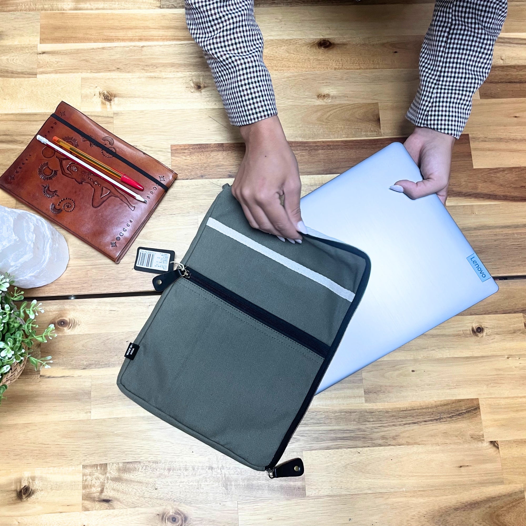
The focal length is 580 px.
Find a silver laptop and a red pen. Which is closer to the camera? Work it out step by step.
Silver laptop: at (396, 256), depth ≈ 74.5 cm
Red pen: at (98, 164), depth ≈ 84.9 cm
Compare the depths: 74.5 < 84.9
Closer to the camera: silver laptop
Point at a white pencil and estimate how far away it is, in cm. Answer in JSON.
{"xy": [90, 167], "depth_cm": 84.5}
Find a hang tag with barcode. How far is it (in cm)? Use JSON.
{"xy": [154, 260], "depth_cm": 84.5}
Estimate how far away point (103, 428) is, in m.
0.83
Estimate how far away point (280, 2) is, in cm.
91.2
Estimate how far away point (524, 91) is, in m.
0.92
